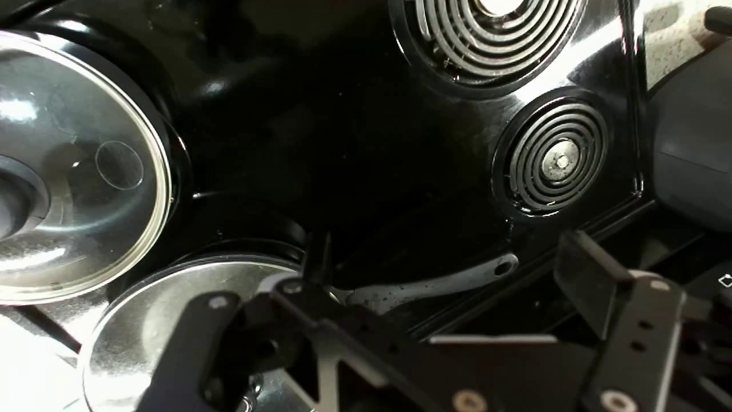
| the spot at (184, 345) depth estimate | 9.2 centimeters |
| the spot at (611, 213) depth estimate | 64.2 centimeters |
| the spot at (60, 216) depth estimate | 37.8 centimeters |
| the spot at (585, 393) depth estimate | 7.5 centimeters |
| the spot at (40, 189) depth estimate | 26.3 centimeters |
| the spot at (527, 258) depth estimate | 62.7 centimeters |
